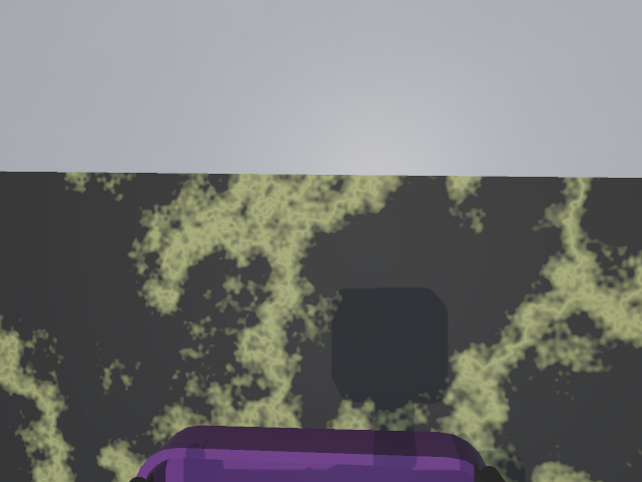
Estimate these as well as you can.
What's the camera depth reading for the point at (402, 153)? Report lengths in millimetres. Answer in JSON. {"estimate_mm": 196}
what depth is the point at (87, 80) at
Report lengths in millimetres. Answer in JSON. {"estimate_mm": 217}
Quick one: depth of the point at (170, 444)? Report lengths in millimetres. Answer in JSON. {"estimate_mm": 188}
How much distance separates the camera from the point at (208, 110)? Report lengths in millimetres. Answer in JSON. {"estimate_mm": 208}
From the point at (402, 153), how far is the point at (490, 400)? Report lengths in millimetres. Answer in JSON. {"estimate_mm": 115}
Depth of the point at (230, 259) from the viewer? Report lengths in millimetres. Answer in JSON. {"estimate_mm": 205}
